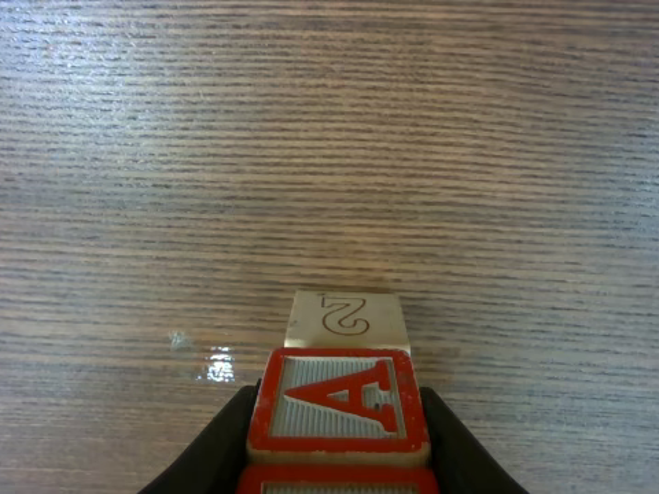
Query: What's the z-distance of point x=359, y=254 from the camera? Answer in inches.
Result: 5.1 in
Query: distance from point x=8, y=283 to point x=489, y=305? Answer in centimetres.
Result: 14.5 cm
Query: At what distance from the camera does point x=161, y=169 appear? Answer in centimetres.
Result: 12.3 cm
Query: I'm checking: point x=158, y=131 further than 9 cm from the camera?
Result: yes
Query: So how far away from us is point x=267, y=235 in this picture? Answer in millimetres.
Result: 128 mm
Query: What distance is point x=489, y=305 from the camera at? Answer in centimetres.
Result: 13.3 cm
